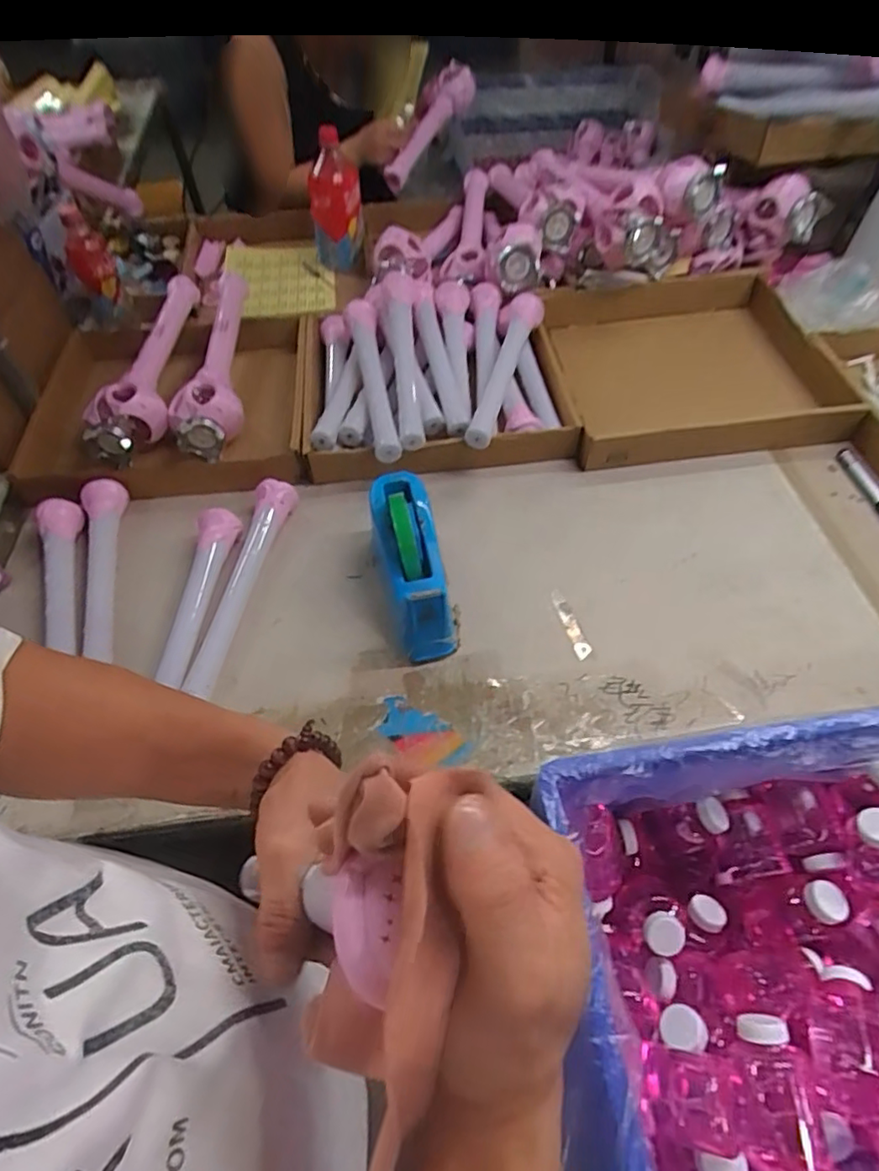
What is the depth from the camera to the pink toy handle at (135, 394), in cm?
92.7
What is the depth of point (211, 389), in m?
0.899
